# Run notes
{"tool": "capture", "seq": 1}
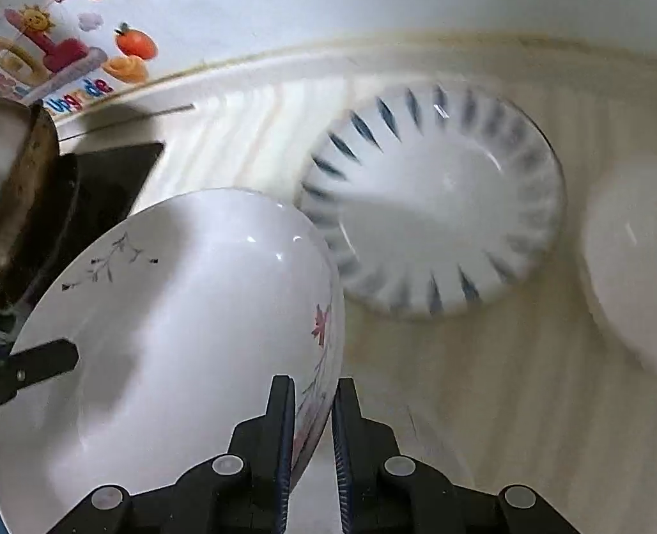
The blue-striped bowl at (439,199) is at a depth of 263 mm.
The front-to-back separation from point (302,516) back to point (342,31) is 104 mm.
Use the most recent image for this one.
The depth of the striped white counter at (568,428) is 177 mm.
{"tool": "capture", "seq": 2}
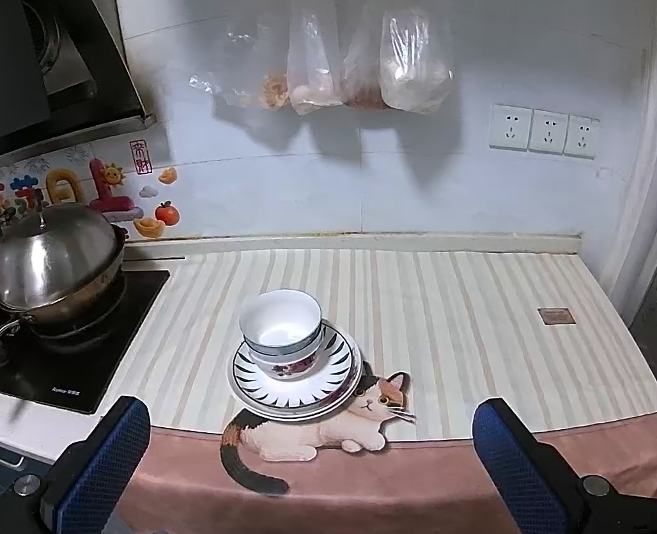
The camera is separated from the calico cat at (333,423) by 519 mm.
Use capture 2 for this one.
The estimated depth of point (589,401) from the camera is 504 mm.
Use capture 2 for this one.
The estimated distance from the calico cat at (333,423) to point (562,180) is 687 mm.
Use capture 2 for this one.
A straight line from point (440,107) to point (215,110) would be 424 mm long.
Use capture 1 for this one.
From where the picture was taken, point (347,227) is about 281 mm away.
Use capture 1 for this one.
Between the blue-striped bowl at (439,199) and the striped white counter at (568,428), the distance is 170 mm.
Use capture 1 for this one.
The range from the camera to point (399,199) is 275 mm.
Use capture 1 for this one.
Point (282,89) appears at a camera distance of 372 mm.
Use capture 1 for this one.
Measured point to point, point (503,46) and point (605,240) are 171 mm apart.
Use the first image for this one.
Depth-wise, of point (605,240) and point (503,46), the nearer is point (605,240).
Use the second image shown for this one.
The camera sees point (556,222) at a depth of 803 mm.
